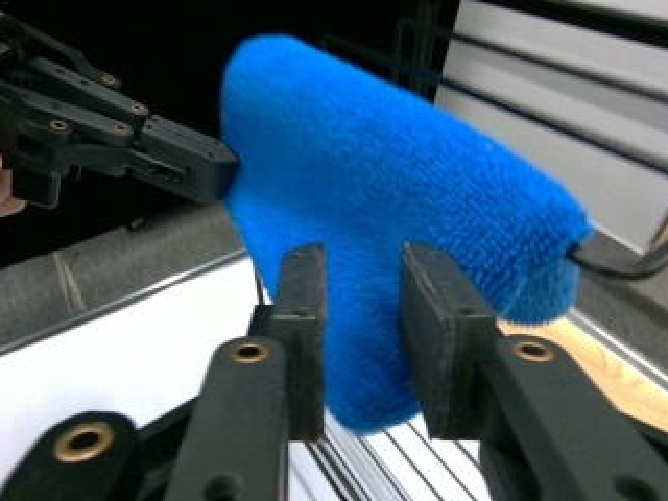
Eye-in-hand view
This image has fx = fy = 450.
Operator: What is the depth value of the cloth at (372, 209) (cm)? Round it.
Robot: 13
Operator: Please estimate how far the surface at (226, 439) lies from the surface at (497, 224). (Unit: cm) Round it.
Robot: 8
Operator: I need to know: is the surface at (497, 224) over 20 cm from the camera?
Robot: nope
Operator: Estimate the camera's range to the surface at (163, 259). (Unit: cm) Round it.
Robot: 140
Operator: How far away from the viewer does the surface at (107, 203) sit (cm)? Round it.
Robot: 134
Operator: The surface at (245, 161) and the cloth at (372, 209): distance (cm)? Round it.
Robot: 8
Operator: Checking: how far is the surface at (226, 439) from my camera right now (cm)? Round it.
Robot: 5
